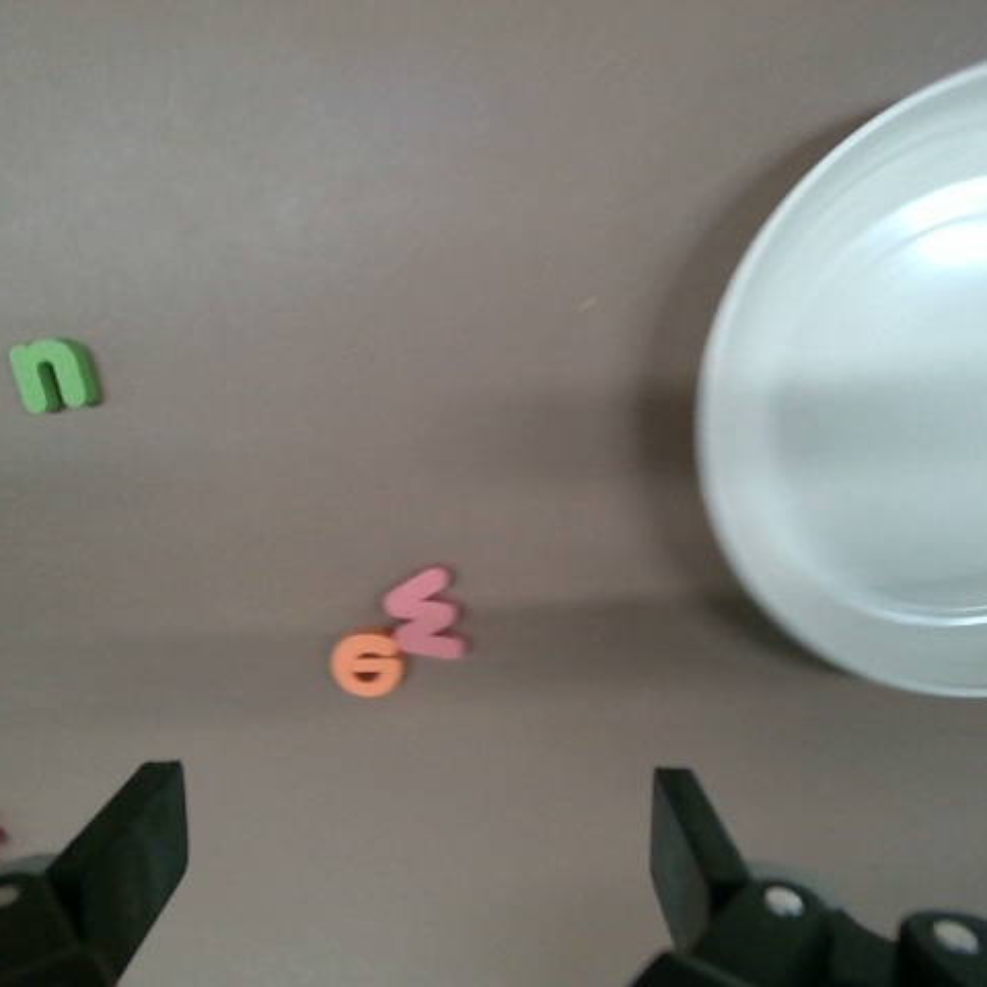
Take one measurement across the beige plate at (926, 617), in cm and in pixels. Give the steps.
Physical span: about 18.6 cm
Opposite edges: (914, 95), (914, 689)
Apparent span = 689 - 95 = 594 px
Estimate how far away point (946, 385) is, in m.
0.263
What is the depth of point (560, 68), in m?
0.248
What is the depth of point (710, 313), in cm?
26.4
